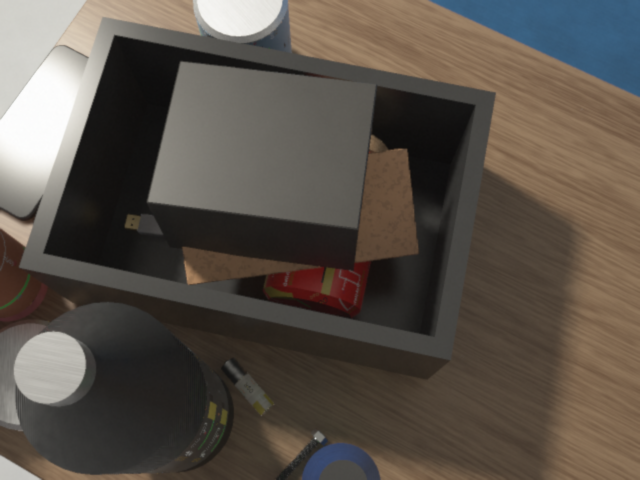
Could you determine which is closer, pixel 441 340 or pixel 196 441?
pixel 196 441

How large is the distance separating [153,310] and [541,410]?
0.32 m

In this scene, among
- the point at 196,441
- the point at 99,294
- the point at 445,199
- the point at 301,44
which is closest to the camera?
the point at 196,441

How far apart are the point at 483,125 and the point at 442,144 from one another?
0.274 ft

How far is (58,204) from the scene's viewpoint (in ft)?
1.81

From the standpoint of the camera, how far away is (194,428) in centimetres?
45.9

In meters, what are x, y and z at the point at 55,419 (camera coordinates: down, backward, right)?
(0.082, -0.357, -0.120)

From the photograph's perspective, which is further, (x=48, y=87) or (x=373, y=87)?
(x=48, y=87)

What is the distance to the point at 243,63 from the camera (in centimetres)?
58.9

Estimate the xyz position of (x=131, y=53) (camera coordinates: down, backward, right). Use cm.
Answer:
(-14.6, -61.3, -14.7)

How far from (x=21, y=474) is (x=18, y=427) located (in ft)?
3.10

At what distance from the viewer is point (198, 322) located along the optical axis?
0.60 meters

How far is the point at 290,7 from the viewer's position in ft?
2.40

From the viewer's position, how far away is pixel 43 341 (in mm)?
333

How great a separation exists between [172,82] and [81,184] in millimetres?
121

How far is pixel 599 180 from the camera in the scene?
68.3cm

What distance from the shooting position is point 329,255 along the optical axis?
0.55m
